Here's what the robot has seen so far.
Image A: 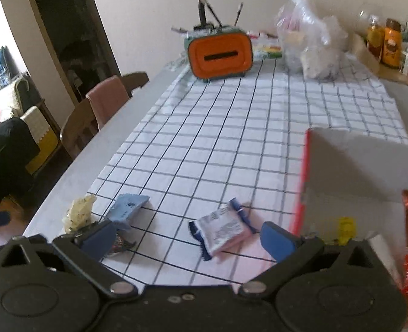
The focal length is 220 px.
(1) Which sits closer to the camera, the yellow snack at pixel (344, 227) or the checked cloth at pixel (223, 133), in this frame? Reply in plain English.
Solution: That would be the yellow snack.
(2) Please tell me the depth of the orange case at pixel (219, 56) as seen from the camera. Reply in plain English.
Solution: The camera is 58.6 centimeters from the orange case at pixel (219, 56).
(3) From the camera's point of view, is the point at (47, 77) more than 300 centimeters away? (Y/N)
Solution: N
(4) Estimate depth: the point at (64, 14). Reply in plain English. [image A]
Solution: Roughly 212.8 centimeters from the viewpoint.
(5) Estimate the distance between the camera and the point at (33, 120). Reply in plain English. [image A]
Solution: Its depth is about 143.4 centimeters.
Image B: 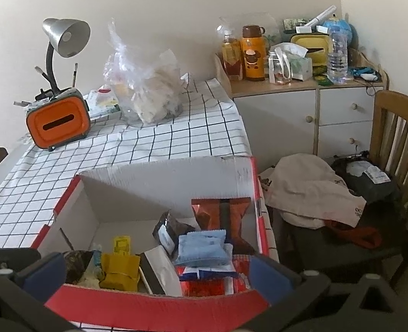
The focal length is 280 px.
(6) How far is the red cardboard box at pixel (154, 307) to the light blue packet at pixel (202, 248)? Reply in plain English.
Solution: Straight line: 8.7 centimeters.
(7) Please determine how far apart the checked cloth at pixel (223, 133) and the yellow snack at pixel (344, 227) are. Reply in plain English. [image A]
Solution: They're about 29.7 centimeters apart.
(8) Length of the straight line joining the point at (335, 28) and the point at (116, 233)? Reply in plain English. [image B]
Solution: Somewhere around 102.3 centimeters.
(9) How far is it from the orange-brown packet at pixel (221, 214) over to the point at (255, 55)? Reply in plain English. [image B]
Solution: Around 69.0 centimeters.
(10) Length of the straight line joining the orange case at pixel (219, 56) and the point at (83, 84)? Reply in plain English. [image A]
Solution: Somewhere around 321.4 centimeters.
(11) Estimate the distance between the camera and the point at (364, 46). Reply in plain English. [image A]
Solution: The point at (364, 46) sits about 58.3 centimeters away.
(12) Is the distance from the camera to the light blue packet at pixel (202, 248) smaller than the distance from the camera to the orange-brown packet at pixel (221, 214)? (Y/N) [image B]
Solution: Y
